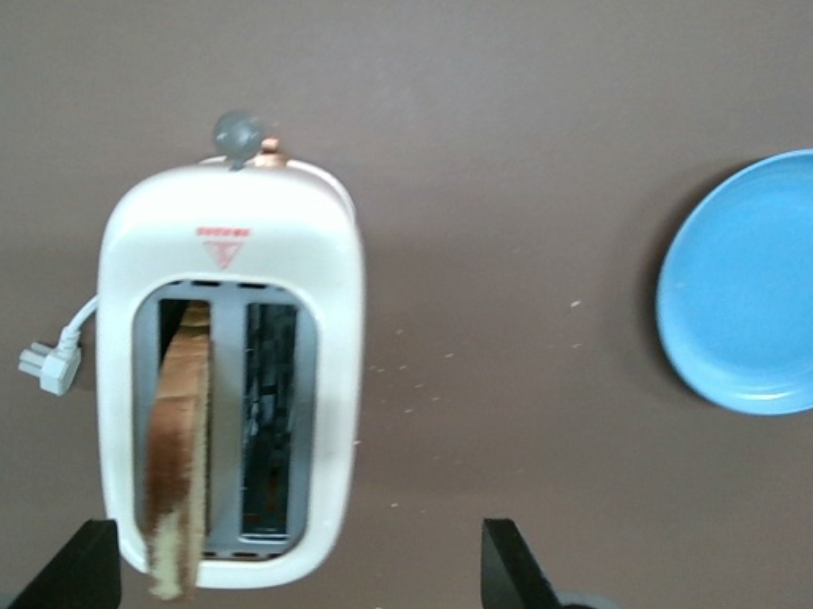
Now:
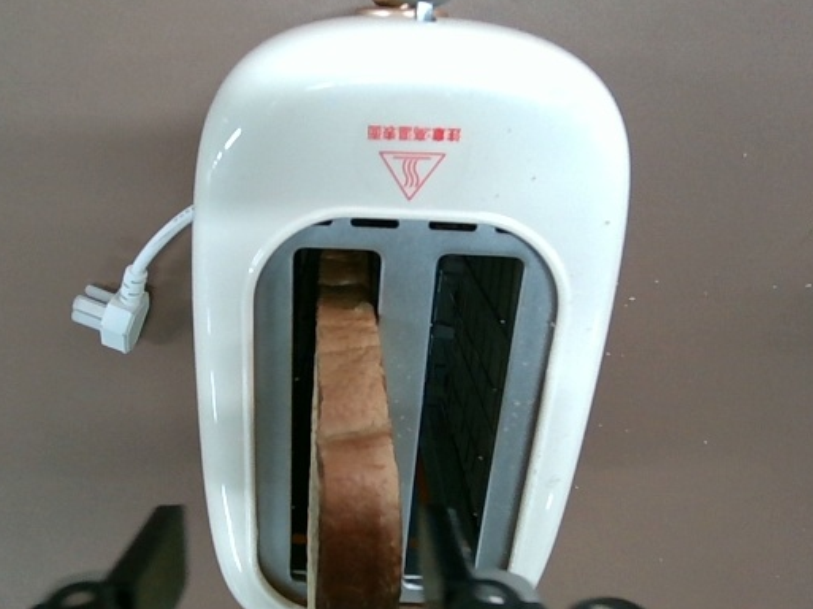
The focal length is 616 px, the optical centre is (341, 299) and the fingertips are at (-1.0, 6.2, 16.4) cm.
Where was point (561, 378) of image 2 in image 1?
[327, 381]
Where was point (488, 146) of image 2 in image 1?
[267, 239]
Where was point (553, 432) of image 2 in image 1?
[327, 417]
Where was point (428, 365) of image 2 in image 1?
[248, 380]
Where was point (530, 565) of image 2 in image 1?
[324, 522]
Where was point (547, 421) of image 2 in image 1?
[321, 409]
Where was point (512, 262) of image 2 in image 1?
[290, 309]
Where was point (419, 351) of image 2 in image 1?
[237, 364]
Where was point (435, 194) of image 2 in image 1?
[238, 266]
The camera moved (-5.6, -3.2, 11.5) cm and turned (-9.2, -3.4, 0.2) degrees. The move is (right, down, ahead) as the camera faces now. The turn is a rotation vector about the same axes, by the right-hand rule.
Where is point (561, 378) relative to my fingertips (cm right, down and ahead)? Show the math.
Match in image 1: (327, 381)
Lens distortion: small
Corrected for the turn = (327, 381) rotated by (9.2, 3.4, -0.2) degrees = (364, 282)
Parallax in x = 364 - 561 = -197 px
Pixels from centre = 364 - 341 = 23 px
Depth = (focal length × move right - pixels from centre × move ahead) / parallax = (616 × (-5.6) - 23 × 11.5) / (-197) = (-3449.6 - 264.5) / (-197) = -3714.1 / (-197) = 18.9 cm
Right of the camera = (x - centre x) × depth / focal length = (561 - 341) × 18.9 / 616 = 6.8 cm
Down from the camera = (y - centre y) × depth / focal length = (378 - 299) × 18.9 / 616 = 2.4 cm
From the fingertips = (right, down, depth) - fingertips = (6.8, 2.4, 18.9) - (-1.0, 6.2, 16.4) = (7.8, -3.8, 2.5) cm
Between the fingers? no
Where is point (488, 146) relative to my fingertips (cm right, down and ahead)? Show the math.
Match in image 1: (267, 239)
Lens distortion: small
Corrected for the turn = (267, 239) rotated by (9.2, 3.4, -0.2) degrees = (302, 137)
Parallax in x = 302 - 488 = -186 px
Pixels from centre = 302 - 341 = -39 px
Depth = (focal length × move right - pixels from centre × move ahead) / parallax = (616 × (-5.6) - (-39) × 11.5) / (-186) = (-3449.6 - (-448.5)) / (-186) = -3001.1 / (-186) = 16.1 cm
Right of the camera = (x - centre x) × depth / focal length = (488 - 341) × 16.1 / 616 = 3.8 cm
Down from the camera = (y - centre y) × depth / focal length = (146 - 299) × 16.1 / 616 = -4.0 cm
From the fingertips = (right, down, depth) - fingertips = (3.8, -4.0, 16.1) - (-1.0, 6.2, 16.4) = (4.8, -10.2, -0.3) cm
Between the fingers? no
